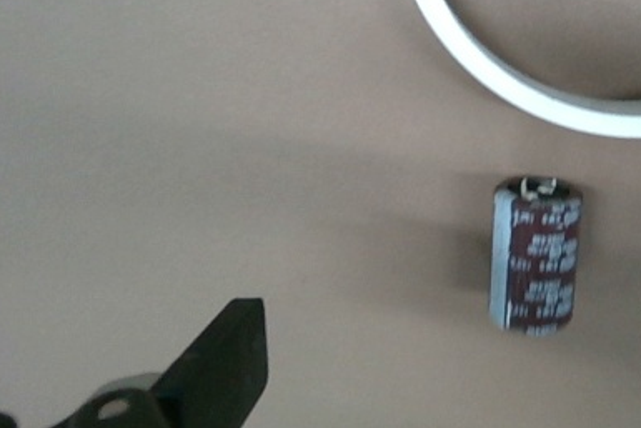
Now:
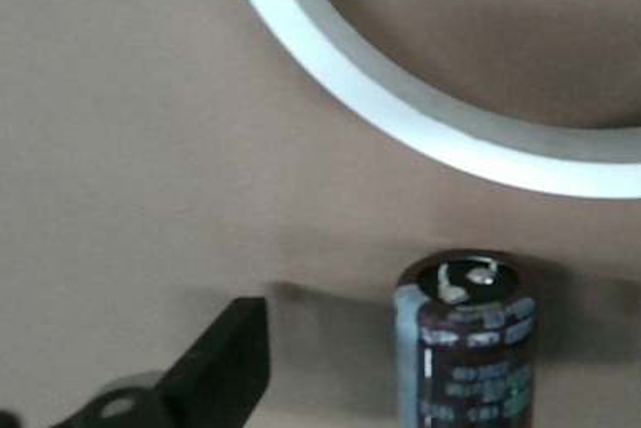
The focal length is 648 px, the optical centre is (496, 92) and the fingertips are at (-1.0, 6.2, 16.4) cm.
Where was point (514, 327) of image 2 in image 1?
[569, 214]
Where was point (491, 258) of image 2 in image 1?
[551, 179]
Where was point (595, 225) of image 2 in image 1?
[615, 161]
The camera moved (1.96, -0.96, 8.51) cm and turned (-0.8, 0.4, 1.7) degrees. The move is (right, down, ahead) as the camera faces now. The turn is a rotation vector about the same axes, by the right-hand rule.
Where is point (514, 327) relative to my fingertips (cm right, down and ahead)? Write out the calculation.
Match in image 1: (569, 214)
Lens distortion: small
Without the rotation = (569, 214) rotated by (0.8, -0.4, -1.7) degrees = (568, 202)
Parallax in y = 202 - 327 = -125 px
Pixels from centre = 202 - 92 = 110 px
Depth = (focal length * move down - pixels from centre * move ahead) / parallax = (648 * (-0.96) - 110 * 8.51) / (-125) = (-622.08 - 936.1) / (-125) = -1558.18 / (-125) = 12.5 cm
Right of the camera = (x - centre x) * depth / focal length = (514 - 496) * 12.5 / 648 = 0.3 cm
Down from the camera = (y - centre y) * depth / focal length = (327 - 92) * 12.5 / 648 = 4.5 cm
From the fingertips = (right, down, depth) - fingertips = (0.3, 4.5, 12.5) - (-1.0, 6.2, 16.4) = (1.3, -1.7, -3.9) cm
Is that point where the fingertips would close? no
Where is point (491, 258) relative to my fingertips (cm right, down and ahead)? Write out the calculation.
Match in image 1: (551, 179)
Lens distortion: small
Without the rotation = (551, 179) rotated by (0.8, -0.4, -1.7) degrees = (549, 168)
Parallax in y = 168 - 258 = -90 px
Pixels from centre = 168 - 92 = 76 px
Depth = (focal length * move down - pixels from centre * move ahead) / parallax = (648 * (-0.96) - 76 * 8.51) / (-90) = (-622.08 - 646.76) / (-90) = -1268.84 / (-90) = 14.1 cm
Right of the camera = (x - centre x) * depth / focal length = (491 - 496) * 14.1 / 648 = -0.1 cm
Down from the camera = (y - centre y) * depth / focal length = (258 - 92) * 14.1 / 648 = 3.6 cm
From the fingertips = (right, down, depth) - fingertips = (-0.1, 3.6, 14.1) - (-1.0, 6.2, 16.4) = (0.9, -2.6, -2.3) cm
Is that point where the fingertips would close? no
